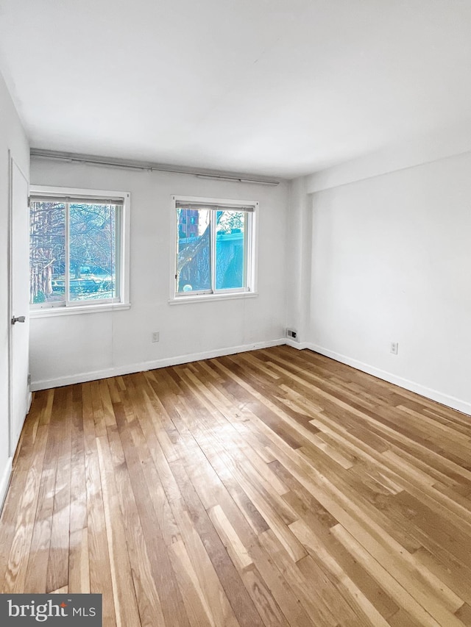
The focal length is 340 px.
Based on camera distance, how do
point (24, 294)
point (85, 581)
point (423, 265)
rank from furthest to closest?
1. point (423, 265)
2. point (24, 294)
3. point (85, 581)

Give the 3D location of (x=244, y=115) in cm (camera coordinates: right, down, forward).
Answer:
(7, -150, 255)

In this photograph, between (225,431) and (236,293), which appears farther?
(236,293)

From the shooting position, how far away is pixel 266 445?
250cm

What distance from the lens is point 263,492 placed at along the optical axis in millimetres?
2010

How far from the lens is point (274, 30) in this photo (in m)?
1.58

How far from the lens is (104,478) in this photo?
2.14 meters

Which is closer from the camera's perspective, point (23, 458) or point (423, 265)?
point (23, 458)

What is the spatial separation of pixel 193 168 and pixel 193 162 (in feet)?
0.83

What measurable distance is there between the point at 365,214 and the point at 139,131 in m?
2.56

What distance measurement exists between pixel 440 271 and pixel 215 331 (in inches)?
106

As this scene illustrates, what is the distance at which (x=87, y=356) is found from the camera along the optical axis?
3.74 m

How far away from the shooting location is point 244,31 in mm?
1588

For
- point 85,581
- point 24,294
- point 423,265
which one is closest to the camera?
point 85,581

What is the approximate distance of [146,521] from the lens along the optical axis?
70.1 inches

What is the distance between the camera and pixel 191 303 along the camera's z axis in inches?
171

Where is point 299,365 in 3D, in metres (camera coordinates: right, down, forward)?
(0.81, 0.66, 4.25)

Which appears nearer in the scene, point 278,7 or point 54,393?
point 278,7

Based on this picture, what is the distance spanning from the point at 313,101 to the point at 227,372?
282cm

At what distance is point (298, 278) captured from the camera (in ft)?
16.0

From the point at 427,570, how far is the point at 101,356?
3373 mm

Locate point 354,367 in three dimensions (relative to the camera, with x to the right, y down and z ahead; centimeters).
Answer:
(146, 67, 416)

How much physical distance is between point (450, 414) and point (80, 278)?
3882 millimetres
